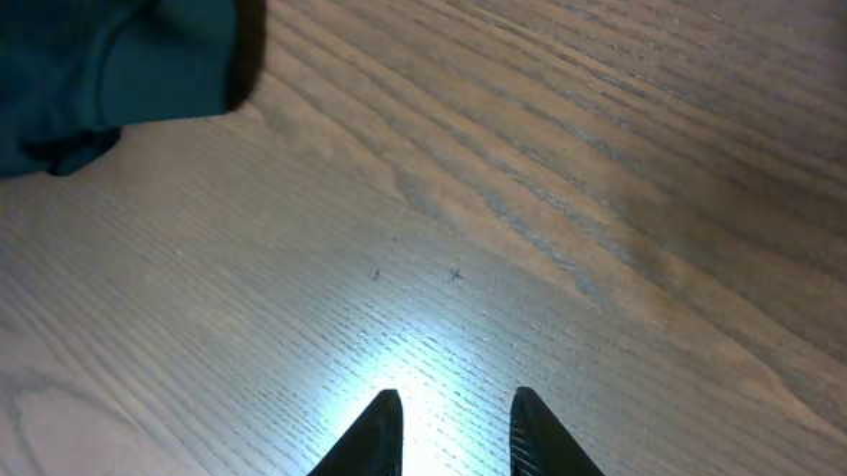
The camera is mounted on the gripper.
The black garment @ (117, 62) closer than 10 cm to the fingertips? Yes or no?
no
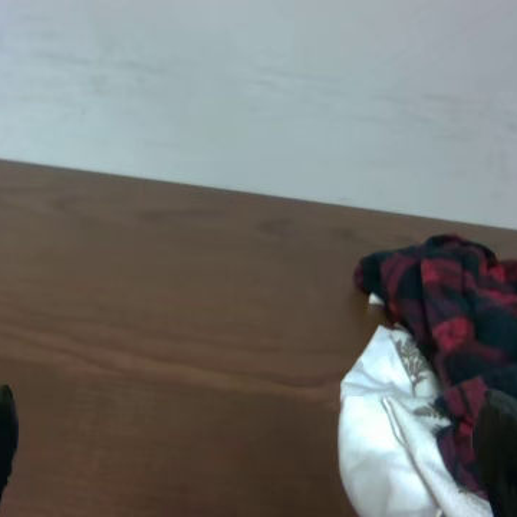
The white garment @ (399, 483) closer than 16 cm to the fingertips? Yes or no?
no
